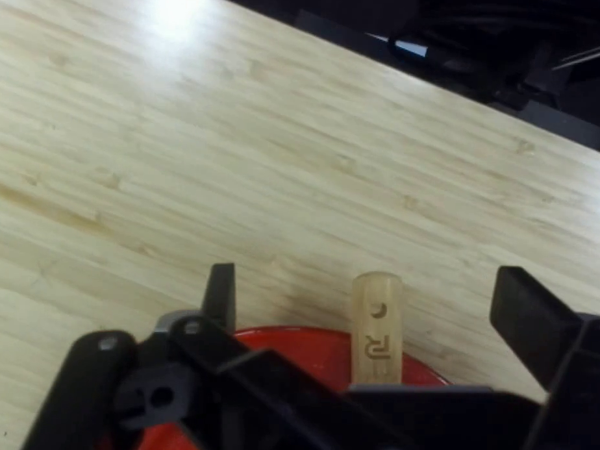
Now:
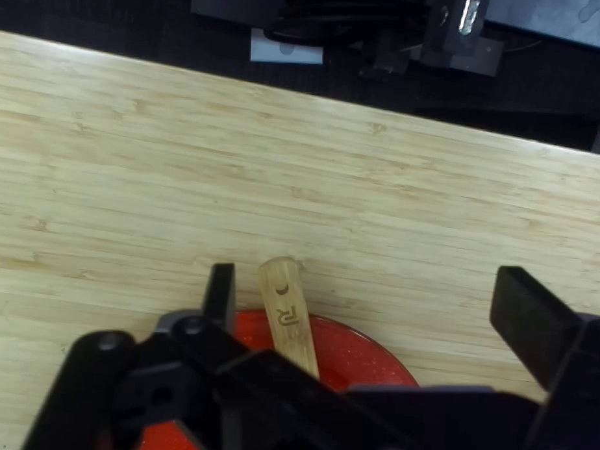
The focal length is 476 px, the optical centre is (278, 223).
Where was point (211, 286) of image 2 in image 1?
on the gripper
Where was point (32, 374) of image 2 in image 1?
[59, 353]
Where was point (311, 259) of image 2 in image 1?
[410, 288]
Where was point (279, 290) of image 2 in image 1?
[374, 312]
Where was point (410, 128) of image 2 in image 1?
[563, 153]
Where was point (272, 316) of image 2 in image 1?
[358, 343]
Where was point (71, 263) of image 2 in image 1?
[135, 232]
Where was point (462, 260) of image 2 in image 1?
hidden
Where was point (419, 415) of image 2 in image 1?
on the gripper
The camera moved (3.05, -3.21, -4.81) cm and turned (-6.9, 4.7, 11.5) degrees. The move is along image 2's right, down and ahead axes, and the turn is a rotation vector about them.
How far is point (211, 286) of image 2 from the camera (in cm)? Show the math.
Match in image 1: it moves with the camera, so can't triangulate
Depth by eye ~ 13.7 cm
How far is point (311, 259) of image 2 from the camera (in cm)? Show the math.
Match in image 1: (410, 288)
Lens distortion: small
With the camera's turn undone = (410, 288) rotated by (6.9, -4.7, -11.5) degrees = (373, 207)
Disparity in x = 373 - 311 = 62 px
Pixels from centre = 373 - 278 = 95 px
Depth = (focal length * move right - pixels from centre * move ahead) / disparity = (476 * 3.05 - 95 * (-4.81)) / 62 = (1451.8 - (-456.95)) / 62 = 1908.75 / 62 = 30.8 cm
